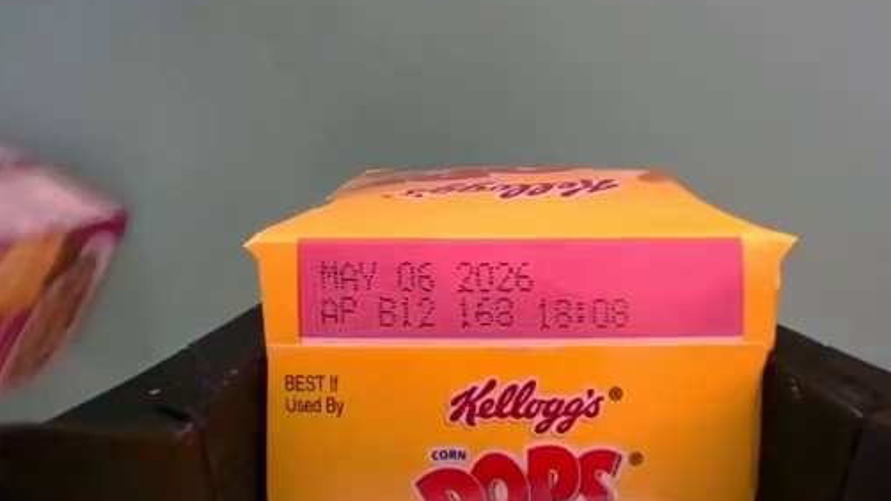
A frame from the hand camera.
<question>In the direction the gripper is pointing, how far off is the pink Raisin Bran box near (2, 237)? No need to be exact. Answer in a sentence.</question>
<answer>The along-axis distance from the fingertips to the pink Raisin Bran box near (2, 237) works out to 8 centimeters.</answer>
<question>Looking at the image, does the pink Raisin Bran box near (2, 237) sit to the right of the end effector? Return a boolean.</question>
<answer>false</answer>
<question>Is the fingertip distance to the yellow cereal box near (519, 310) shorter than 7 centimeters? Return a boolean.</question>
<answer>true</answer>
